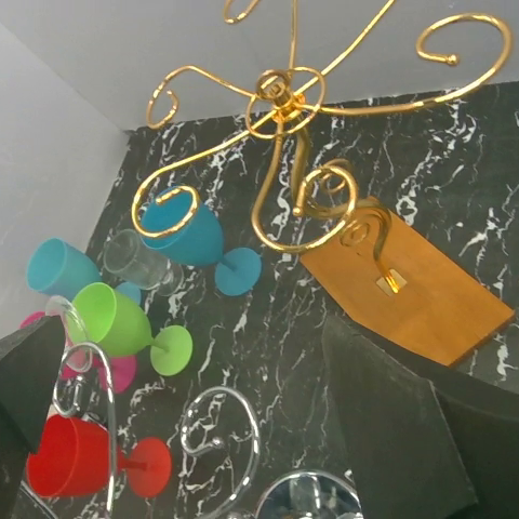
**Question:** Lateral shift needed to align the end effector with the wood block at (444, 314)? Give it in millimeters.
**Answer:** Something like 257mm to the right.

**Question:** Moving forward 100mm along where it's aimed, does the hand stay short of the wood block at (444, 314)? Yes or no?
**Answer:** yes

